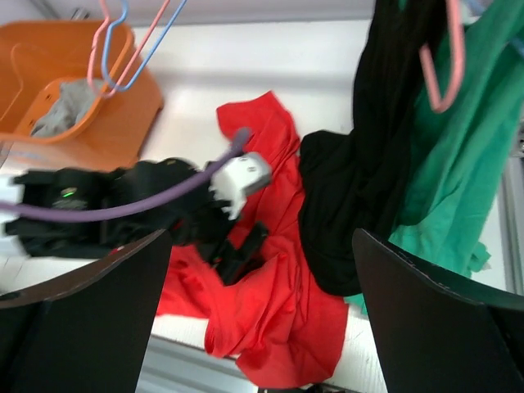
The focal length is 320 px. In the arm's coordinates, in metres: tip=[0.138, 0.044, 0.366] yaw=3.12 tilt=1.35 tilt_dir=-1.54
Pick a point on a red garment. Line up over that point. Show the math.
Red garment: pixel (273, 318)
Going straight down, the gripper lands at: (309, 316)
Offset right in the picture ~ -0.047 m
Offset up in the picture ~ -0.004 m
Picture right, in the arm's axes = (cos(yaw), sin(yaw)) = (cos(3.12), sin(3.12)) = (-1.000, 0.022)
Picture up, in the arm's axes = (-sin(yaw), cos(yaw)) = (-0.022, -1.000)
Move = offset right * picture right + offset up * picture up = -0.047 * (-1.000, 0.022) + (-0.004) * (-0.022, -1.000) = (0.047, 0.003) m
New position = tip + move = (0.138, 0.044) + (0.047, 0.003) = (0.185, 0.047) m
Distance to move = sqrt(0.047**2 + 0.003**2) = 0.047 m
Lined up before moving (within 0.02 m)? 0.047 >= 0.02, so no
